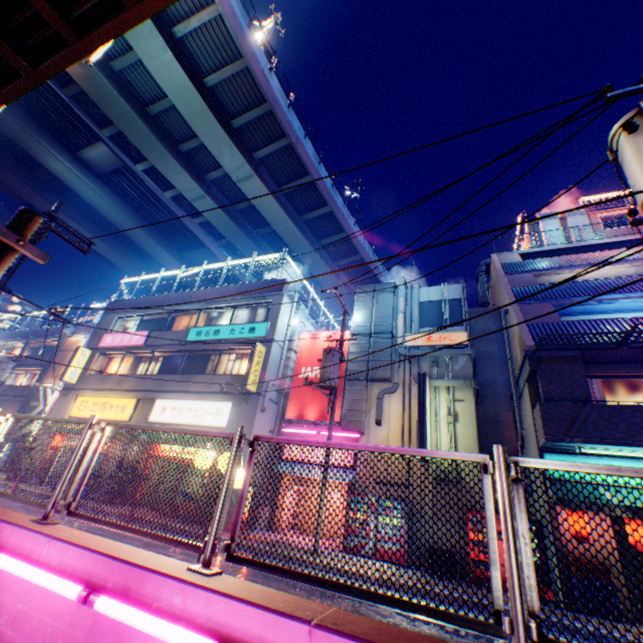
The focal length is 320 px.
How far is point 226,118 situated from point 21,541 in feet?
85.2

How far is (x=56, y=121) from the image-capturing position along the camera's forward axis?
26922 millimetres

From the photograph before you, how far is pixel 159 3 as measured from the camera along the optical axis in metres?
5.98

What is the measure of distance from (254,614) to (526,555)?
6.62 ft

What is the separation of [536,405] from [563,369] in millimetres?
1523

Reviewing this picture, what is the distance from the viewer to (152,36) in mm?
18203

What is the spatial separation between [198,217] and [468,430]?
102 ft

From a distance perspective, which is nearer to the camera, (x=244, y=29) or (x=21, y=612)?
(x=21, y=612)

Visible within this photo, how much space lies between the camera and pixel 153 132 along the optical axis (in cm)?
2366

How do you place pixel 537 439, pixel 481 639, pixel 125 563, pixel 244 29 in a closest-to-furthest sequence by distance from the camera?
1. pixel 125 563
2. pixel 481 639
3. pixel 537 439
4. pixel 244 29

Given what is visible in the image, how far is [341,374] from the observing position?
16609mm

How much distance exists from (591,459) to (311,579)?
11.4 metres

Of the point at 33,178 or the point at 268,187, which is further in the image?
the point at 33,178

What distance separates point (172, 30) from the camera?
18.8 metres

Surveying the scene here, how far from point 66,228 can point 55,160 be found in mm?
23658

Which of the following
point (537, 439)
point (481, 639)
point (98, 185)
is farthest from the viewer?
point (98, 185)

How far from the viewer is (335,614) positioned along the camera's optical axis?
239cm

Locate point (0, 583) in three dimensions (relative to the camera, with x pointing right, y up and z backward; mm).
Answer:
(-3309, -2698, -3314)

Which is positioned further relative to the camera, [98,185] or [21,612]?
[98,185]

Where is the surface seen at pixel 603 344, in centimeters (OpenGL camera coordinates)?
(935, -75, -1067)

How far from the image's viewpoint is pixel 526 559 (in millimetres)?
2309

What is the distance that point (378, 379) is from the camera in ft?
50.9

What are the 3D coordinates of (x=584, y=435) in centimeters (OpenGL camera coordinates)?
(785, -341, -960)
